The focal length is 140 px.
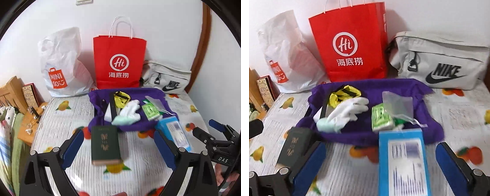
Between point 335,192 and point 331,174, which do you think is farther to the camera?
point 331,174

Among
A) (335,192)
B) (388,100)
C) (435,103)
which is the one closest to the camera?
(335,192)

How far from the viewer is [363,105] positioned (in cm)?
35.6

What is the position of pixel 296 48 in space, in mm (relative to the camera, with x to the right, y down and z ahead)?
(-259, -175, 409)

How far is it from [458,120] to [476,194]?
0.332 meters

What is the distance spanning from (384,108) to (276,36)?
41.9cm

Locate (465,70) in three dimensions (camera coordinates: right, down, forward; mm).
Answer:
(299, -92, 345)

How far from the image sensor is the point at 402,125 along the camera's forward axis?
12.24 inches

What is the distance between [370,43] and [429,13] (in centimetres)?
25.4

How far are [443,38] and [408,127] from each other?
0.292 m

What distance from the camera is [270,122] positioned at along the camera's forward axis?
0.424 metres

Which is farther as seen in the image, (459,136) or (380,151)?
(459,136)

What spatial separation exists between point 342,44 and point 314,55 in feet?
0.710

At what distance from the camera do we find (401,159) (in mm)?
216

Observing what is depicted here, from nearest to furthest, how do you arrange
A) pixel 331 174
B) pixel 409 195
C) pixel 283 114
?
pixel 409 195
pixel 331 174
pixel 283 114

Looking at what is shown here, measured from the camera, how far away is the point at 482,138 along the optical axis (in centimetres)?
25.2

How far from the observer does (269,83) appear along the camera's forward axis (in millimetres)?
739

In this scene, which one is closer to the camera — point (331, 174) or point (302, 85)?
point (331, 174)

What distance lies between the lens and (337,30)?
14.73 inches

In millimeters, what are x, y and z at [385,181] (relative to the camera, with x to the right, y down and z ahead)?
(24, 137, 193)

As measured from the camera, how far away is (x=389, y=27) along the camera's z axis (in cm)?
45.6

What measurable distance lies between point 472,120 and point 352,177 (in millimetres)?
354

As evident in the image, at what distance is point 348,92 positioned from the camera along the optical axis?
414 mm
